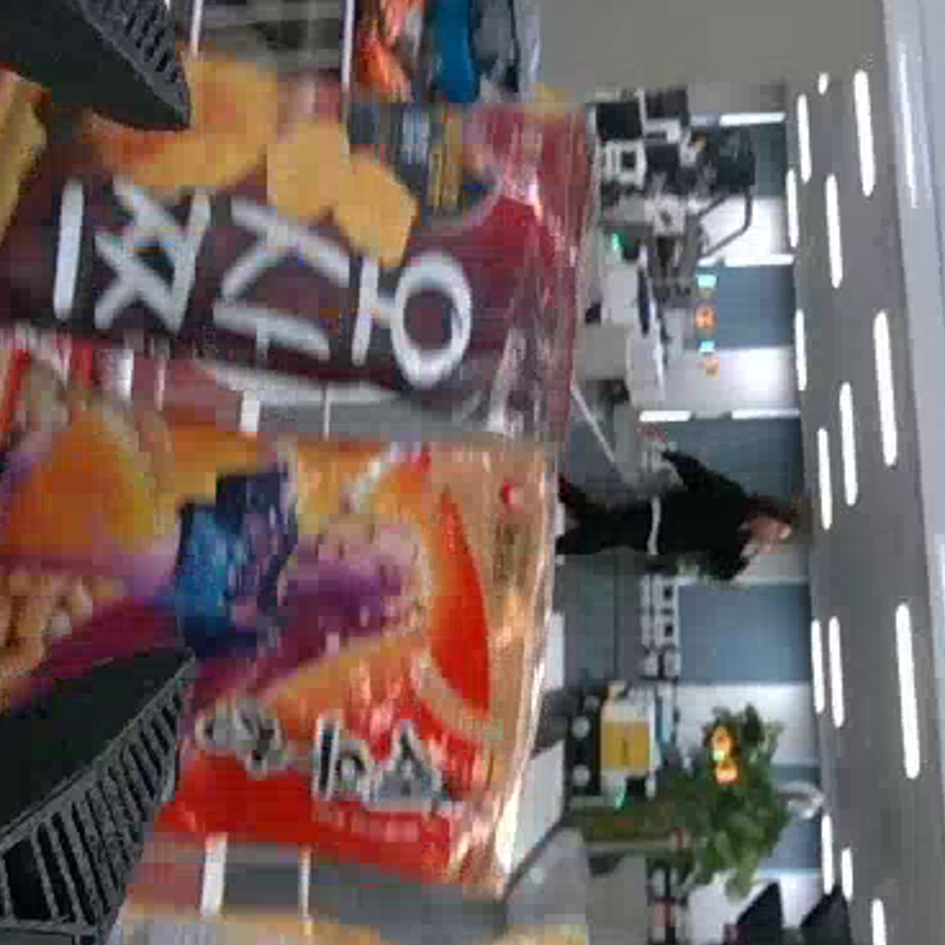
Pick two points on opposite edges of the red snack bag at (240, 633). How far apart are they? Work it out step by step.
True size ≈ 13.8 cm
Opposite edges: (195, 836), (284, 438)
Apparent size = sqrt((284 - 195)^2 + (836 - 438)^2) = 408 px
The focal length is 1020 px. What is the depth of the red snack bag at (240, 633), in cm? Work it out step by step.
Depth = focal length * true size / apparent size = 1020 * 13.8 / 408 = 34.5 cm
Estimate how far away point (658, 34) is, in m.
2.37
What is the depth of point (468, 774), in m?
0.35
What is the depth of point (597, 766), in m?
7.07
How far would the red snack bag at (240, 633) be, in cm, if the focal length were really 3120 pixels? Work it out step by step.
Depth = focal length * true size / apparent size = 3120 * 13.8 / 408 = 105.5 cm
